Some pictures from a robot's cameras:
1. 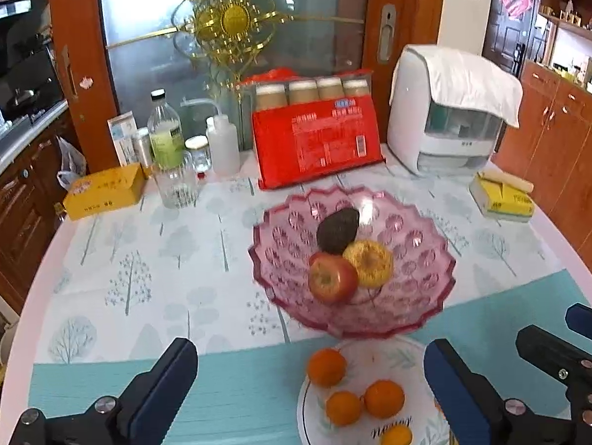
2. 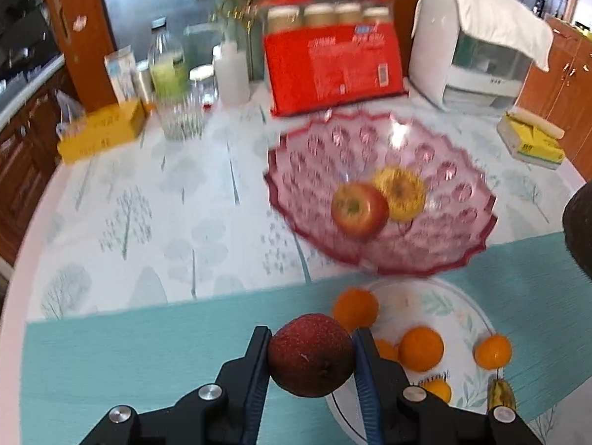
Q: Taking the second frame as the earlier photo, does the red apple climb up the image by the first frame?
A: no
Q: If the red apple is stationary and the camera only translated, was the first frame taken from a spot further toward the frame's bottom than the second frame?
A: no
